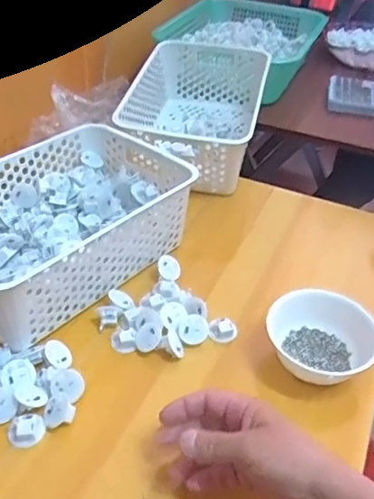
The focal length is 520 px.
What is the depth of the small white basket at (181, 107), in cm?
87.3
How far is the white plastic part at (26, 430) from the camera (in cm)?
48.0
